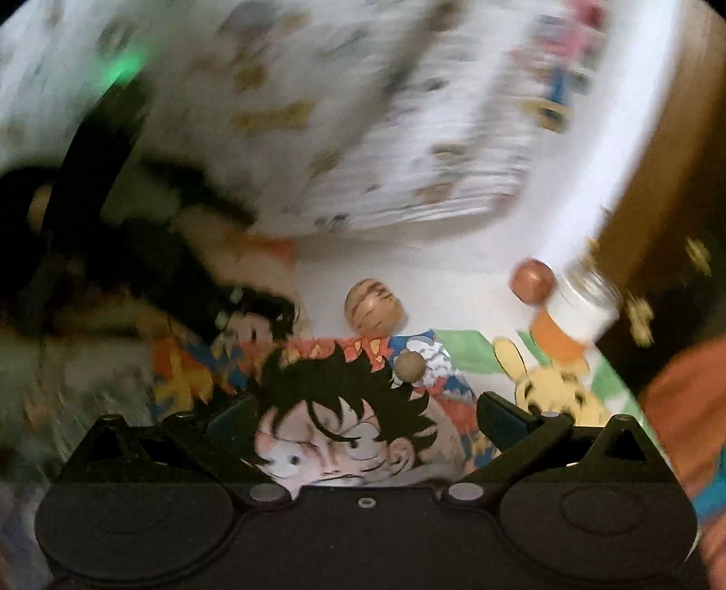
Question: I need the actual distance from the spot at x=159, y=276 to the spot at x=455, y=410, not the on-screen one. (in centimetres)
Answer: 23.7 cm

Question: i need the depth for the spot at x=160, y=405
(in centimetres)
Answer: 19.9 cm

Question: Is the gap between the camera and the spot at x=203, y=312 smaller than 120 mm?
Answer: Nope

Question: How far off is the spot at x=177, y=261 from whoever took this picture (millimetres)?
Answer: 169 mm

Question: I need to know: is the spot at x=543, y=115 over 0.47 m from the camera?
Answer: Nope

